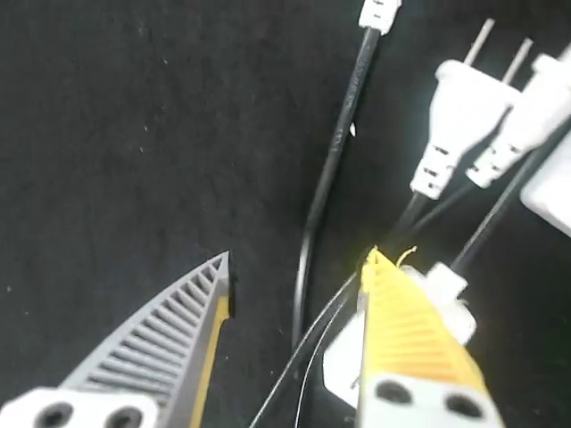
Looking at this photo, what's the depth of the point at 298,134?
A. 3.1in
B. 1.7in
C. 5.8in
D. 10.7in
C. 5.8in
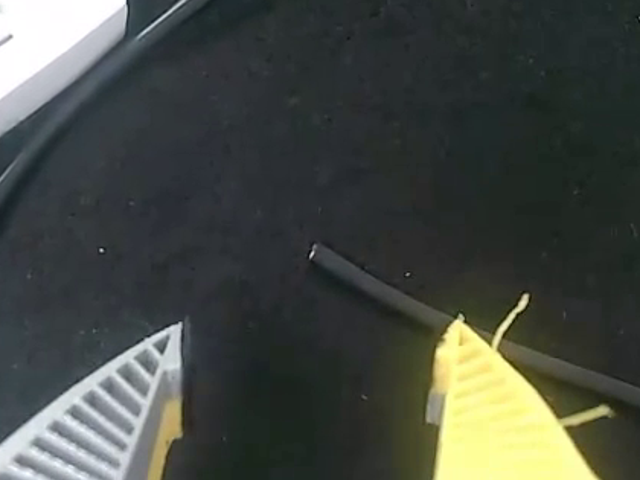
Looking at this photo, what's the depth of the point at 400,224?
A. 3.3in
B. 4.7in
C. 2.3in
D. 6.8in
D. 6.8in
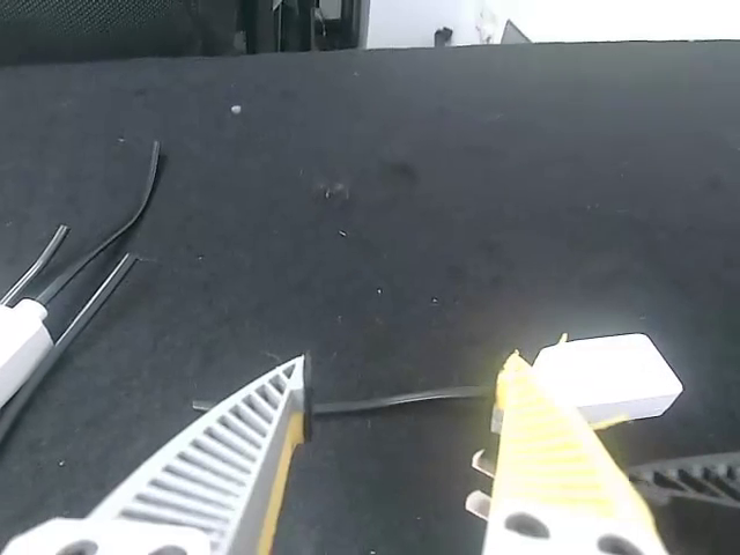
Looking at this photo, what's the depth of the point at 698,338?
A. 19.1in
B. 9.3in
B. 9.3in
